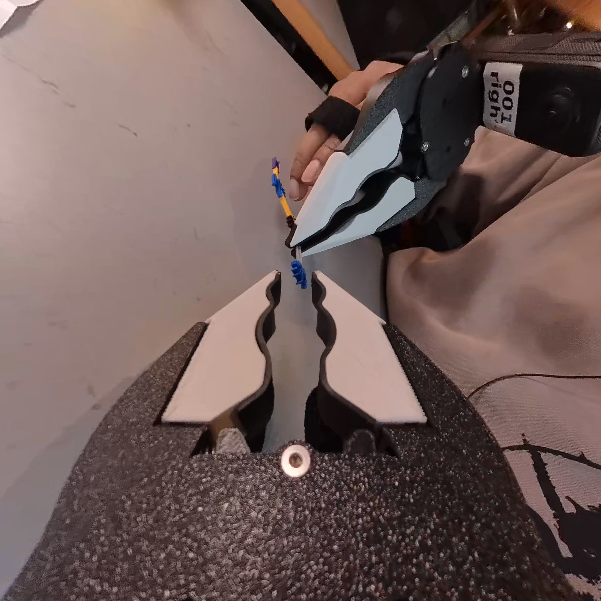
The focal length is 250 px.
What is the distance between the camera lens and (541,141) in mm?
143

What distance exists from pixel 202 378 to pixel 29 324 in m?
0.086

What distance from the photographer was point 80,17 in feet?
0.591

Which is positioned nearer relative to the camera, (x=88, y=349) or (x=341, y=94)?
(x=88, y=349)

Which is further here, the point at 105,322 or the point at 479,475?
the point at 105,322

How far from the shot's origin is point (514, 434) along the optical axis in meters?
0.183

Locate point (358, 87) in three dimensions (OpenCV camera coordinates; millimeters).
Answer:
(41, -150, 178)

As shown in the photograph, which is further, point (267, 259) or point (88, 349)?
point (267, 259)

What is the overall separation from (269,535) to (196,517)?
13 mm

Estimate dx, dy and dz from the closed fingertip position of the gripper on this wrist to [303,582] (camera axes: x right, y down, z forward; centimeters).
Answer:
(0.0, 5.7, -11.5)

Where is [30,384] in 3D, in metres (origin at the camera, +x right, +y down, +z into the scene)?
(-0.102, 0.032, 0.096)

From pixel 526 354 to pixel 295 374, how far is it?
17.9cm

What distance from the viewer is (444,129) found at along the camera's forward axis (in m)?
0.169

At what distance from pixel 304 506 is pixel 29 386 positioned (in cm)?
11.5

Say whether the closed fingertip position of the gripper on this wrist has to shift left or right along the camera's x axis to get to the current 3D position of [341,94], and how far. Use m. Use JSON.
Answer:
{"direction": "right", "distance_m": 0.030}

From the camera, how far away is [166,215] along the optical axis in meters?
0.163

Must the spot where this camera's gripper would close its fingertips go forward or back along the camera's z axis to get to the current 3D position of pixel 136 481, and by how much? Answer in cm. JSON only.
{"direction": "back", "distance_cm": 10.1}

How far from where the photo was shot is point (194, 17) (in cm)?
28.5

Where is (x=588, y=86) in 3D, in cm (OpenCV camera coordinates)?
(12.6, -9.4, 11.1)

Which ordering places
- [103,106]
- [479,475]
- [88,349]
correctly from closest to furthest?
[479,475]
[88,349]
[103,106]

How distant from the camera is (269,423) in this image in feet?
0.504

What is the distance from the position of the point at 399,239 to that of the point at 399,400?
1.333 feet

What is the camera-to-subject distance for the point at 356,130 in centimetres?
14.8

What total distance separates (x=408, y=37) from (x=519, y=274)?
1.021 metres

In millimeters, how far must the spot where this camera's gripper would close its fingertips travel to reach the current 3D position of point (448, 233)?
298

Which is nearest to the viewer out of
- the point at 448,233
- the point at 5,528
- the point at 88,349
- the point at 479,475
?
the point at 479,475

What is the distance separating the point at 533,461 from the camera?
0.174 meters
